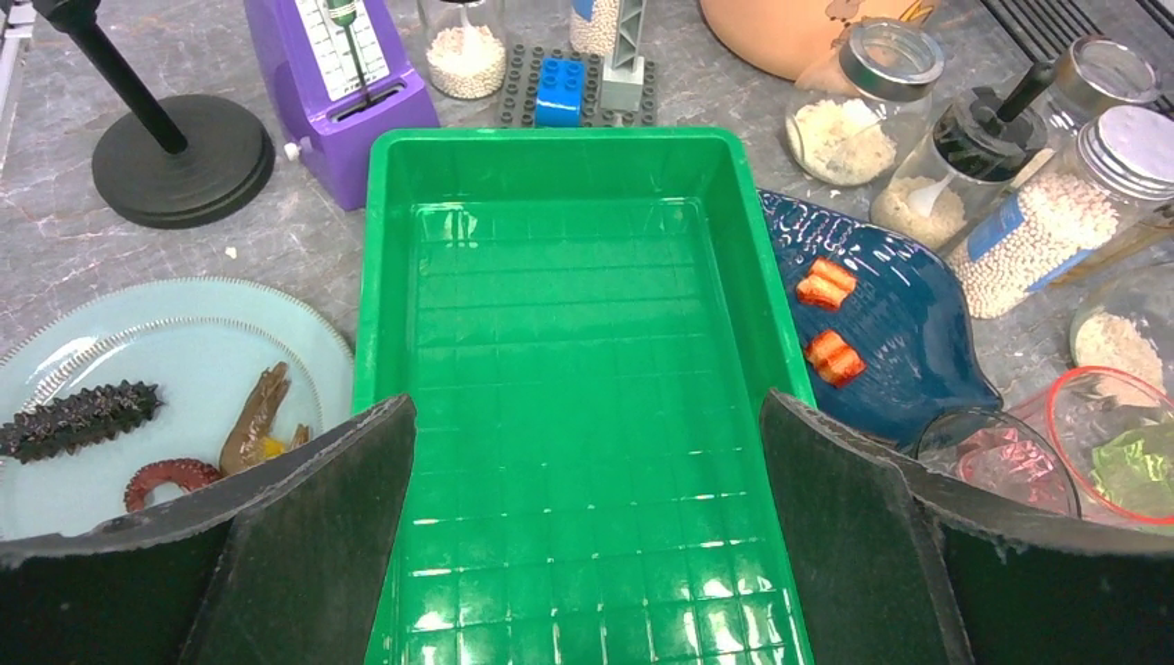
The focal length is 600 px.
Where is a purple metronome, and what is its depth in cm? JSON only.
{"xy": [339, 71], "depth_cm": 36.6}
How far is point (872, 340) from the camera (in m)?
0.408
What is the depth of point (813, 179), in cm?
48.6
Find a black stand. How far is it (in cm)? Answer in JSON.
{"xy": [180, 154], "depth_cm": 41.1}
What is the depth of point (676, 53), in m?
0.538
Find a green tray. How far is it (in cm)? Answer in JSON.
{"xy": [582, 154], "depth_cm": 40.8}
